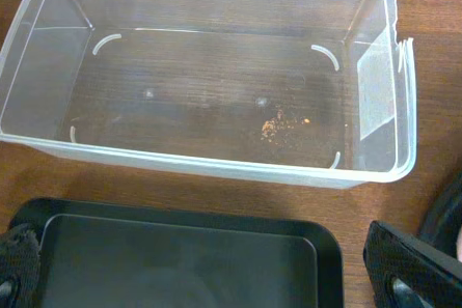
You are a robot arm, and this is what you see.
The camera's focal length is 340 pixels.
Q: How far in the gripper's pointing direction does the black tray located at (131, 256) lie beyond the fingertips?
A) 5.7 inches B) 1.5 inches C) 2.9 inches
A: A)
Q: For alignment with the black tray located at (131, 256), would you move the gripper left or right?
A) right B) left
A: B)
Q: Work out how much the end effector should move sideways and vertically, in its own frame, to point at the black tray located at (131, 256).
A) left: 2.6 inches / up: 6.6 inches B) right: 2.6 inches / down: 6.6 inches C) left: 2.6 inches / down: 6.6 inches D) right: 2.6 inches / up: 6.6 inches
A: C)
